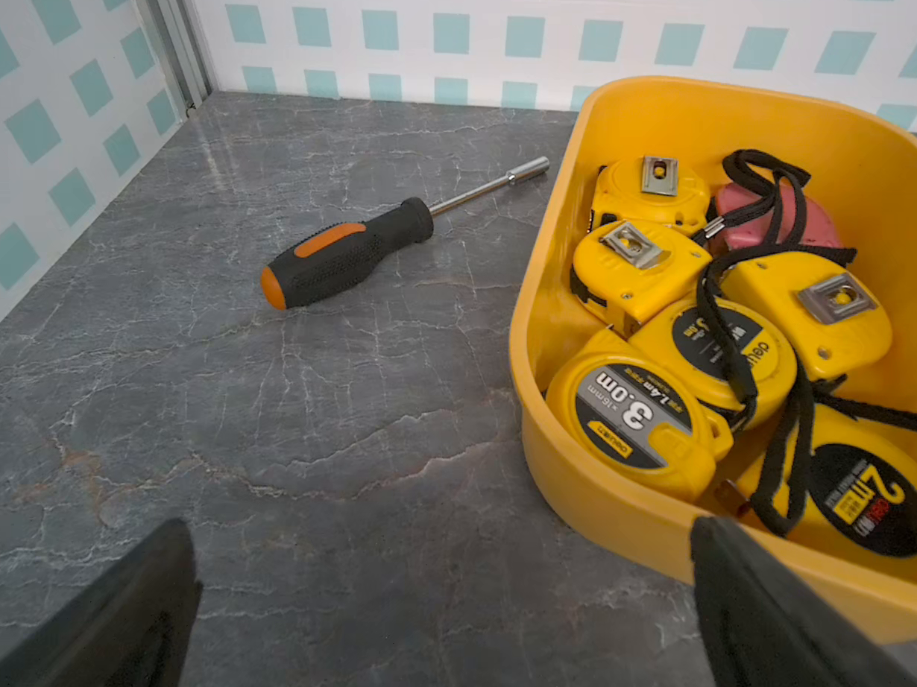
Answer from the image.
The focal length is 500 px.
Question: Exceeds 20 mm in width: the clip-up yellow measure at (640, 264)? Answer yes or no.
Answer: Yes.

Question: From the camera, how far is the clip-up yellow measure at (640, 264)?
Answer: Around 237 mm.

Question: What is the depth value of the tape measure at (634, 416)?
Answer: Around 176 mm.

